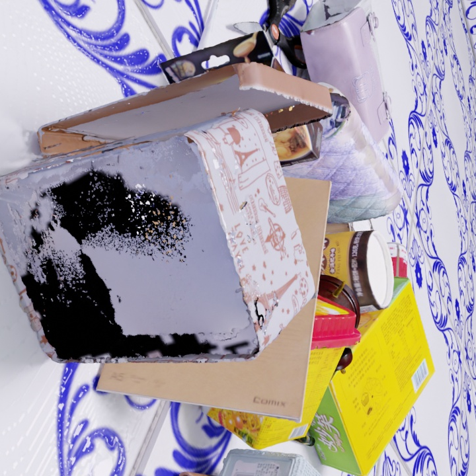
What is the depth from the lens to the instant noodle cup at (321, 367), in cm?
54.2
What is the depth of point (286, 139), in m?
0.538
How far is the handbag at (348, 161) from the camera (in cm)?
71.4
